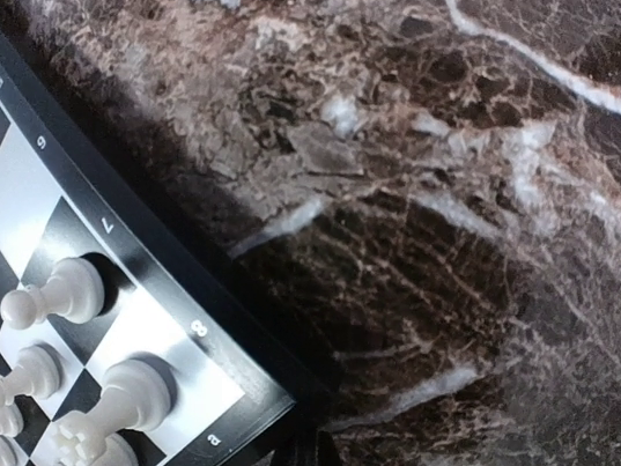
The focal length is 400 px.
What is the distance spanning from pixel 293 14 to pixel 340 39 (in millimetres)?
13

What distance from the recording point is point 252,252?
92mm

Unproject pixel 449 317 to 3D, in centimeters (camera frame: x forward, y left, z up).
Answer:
(8.4, -3.1, -1.9)

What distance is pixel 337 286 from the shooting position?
89mm

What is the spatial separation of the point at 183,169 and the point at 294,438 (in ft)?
0.229

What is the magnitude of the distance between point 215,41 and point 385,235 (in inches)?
2.46

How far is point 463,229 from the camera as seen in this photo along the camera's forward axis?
0.268ft

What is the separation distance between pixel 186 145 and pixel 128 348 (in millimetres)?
52

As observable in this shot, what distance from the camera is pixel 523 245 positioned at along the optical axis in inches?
3.11

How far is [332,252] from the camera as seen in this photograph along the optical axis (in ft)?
0.290

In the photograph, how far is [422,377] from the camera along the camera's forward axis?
87 mm

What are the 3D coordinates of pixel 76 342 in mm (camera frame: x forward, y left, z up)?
(93, 64, -30)

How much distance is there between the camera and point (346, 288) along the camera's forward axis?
0.290 feet

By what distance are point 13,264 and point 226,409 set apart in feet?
0.255

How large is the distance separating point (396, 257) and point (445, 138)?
0.028 m

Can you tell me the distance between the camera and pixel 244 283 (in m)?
0.092

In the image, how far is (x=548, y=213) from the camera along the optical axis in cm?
7.7

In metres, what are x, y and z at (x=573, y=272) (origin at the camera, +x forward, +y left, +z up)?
(0.077, -0.060, -0.008)
